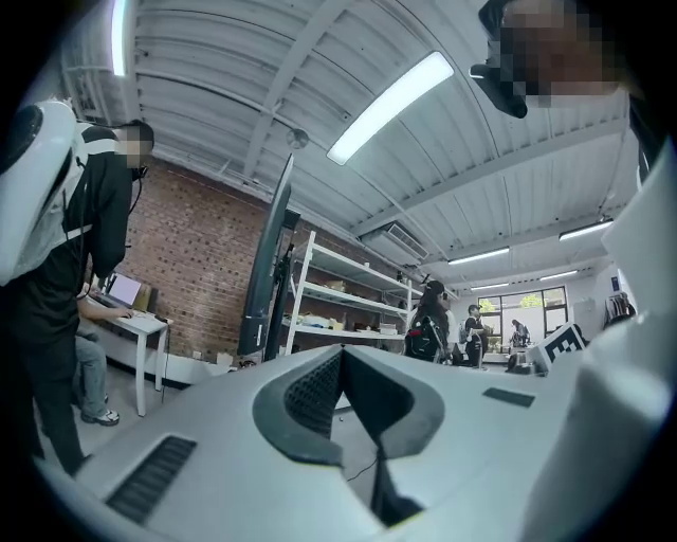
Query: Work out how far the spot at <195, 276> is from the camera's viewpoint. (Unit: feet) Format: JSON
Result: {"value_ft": 4.6}
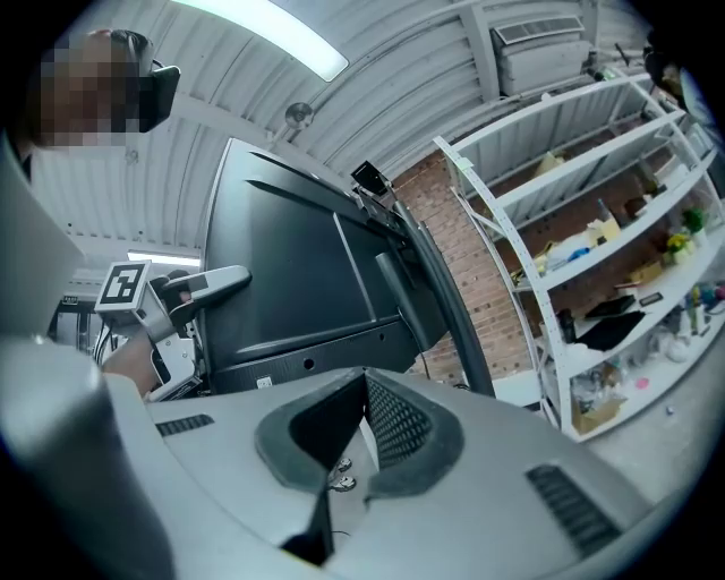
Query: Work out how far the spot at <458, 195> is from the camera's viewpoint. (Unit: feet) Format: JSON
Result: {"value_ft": 4.1}
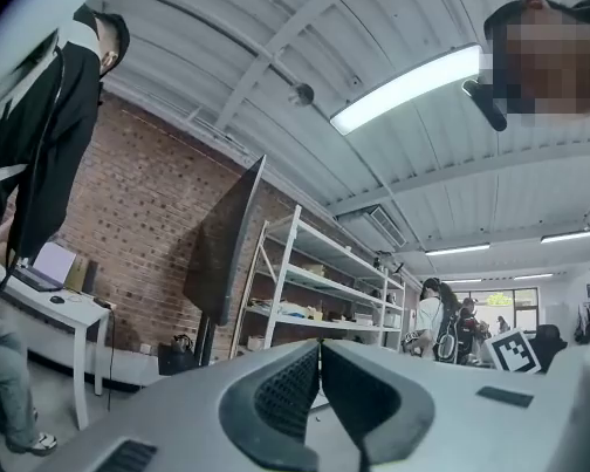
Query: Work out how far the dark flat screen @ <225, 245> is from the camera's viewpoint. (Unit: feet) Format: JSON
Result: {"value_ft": 2.4}
